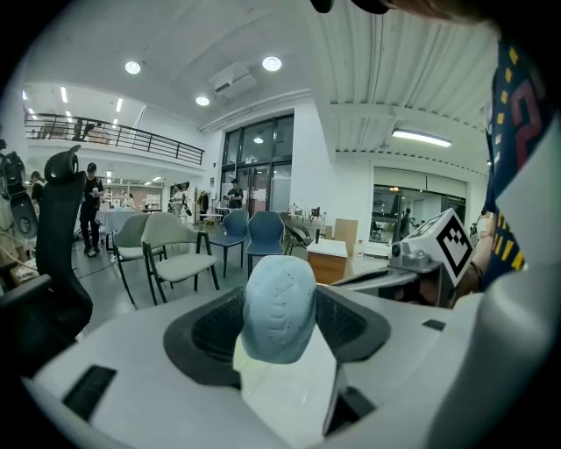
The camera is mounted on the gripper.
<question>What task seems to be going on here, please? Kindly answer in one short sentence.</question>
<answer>A gripper seems to be holding or picking up a pale blue, rounded object.</answer>
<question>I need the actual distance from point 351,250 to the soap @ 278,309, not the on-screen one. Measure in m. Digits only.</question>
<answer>3.78</answer>
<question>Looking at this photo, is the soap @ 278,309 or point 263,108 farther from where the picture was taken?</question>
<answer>point 263,108</answer>
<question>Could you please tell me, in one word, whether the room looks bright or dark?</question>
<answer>Bright</answer>
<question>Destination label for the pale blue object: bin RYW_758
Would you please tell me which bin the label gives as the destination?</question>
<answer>Bin RYW_758</answer>
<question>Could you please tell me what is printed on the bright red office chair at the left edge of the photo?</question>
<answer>The office chair there is black, not red.</answer>
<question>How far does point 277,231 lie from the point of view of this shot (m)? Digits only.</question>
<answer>1.61</answer>
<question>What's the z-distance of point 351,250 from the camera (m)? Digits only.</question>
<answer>3.26</answer>
